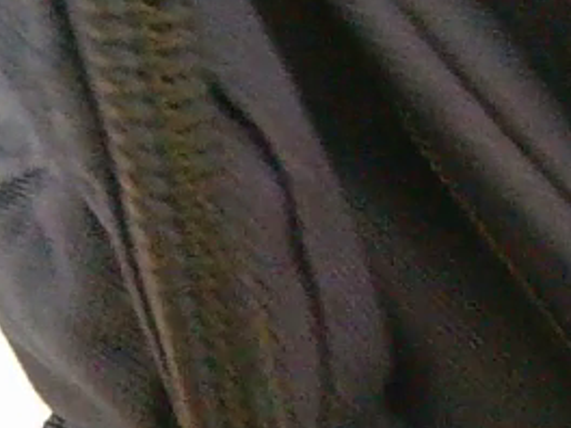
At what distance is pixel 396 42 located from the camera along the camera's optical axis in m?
0.073

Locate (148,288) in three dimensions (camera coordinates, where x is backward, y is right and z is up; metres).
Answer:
(-0.068, -0.011, -0.006)

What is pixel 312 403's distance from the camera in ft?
0.247

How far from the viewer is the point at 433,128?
0.076 meters

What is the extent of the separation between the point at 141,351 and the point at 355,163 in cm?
2.6

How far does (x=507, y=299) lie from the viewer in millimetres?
84

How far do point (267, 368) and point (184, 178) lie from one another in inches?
0.68

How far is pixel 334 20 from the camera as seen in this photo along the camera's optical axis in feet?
0.248

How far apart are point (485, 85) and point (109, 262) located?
3.7 centimetres

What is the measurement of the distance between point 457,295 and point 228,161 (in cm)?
3.0

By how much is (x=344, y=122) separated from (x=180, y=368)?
2.7 centimetres

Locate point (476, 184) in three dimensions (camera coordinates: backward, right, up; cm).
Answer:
(-7.8, 1.8, 0.3)

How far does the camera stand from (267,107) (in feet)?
0.228

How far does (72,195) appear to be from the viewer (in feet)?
0.246

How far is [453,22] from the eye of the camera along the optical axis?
0.241 feet

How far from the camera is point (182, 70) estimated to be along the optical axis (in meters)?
0.064

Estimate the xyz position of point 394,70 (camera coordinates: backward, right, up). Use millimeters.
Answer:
(-74, 10, 13)

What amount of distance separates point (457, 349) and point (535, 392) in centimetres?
1.0
